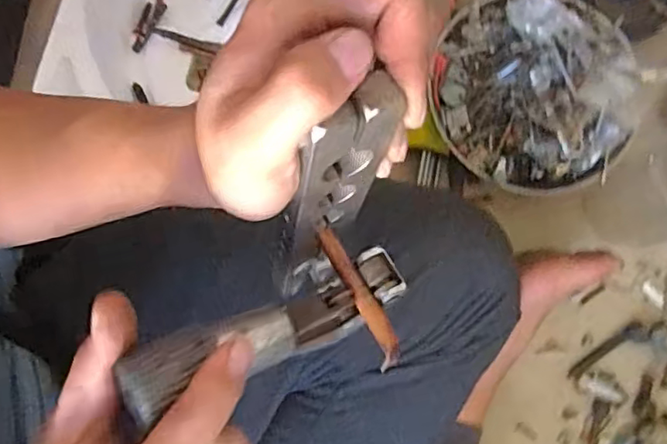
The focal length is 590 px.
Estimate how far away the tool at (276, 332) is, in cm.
24.8
